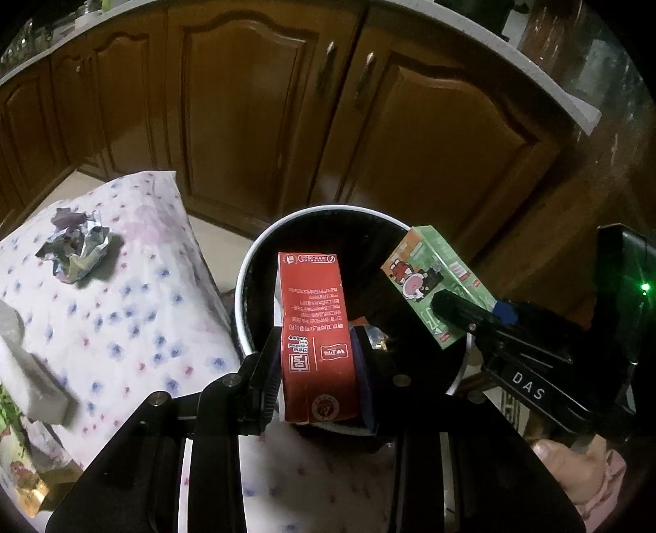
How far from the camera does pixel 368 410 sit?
7.6 cm

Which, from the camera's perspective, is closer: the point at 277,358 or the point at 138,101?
the point at 277,358

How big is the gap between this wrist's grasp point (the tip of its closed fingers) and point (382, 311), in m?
0.204

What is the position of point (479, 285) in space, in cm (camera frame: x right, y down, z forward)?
(12.1, 1.2, 16.0)

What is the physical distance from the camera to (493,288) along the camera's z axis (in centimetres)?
60.5

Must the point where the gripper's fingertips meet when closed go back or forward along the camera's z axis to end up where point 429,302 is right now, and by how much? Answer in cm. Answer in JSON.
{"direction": "forward", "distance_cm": 4.1}

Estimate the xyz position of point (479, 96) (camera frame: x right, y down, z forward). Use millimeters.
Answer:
(289, -307, 298)

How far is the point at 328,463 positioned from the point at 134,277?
0.691 feet

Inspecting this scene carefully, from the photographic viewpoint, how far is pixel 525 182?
374 mm

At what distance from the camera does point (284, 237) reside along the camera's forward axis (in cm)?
21.9

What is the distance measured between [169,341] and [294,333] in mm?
108

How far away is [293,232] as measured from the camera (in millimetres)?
224

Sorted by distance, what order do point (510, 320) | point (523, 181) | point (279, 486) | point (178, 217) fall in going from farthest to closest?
1. point (523, 181)
2. point (178, 217)
3. point (510, 320)
4. point (279, 486)

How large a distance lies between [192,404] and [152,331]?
0.117m

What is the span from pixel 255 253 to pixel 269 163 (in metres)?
0.447

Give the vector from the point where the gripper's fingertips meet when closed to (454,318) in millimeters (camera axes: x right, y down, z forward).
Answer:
(92, -3, 17)

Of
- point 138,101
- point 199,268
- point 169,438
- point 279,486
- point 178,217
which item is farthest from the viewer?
point 138,101

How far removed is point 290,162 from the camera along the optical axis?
1.773 ft

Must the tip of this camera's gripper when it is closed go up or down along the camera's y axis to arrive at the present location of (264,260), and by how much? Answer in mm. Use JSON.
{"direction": "up", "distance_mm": 43}

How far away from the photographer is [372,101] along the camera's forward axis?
38.5 centimetres

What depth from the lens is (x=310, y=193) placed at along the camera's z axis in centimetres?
59.9

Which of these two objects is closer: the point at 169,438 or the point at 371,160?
the point at 169,438

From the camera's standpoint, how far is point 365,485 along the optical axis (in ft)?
0.448

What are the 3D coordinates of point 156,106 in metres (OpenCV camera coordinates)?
(-0.444, -0.453, 0.485)

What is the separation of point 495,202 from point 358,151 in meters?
0.324

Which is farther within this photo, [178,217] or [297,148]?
[297,148]

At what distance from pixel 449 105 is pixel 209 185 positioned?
2.145 ft
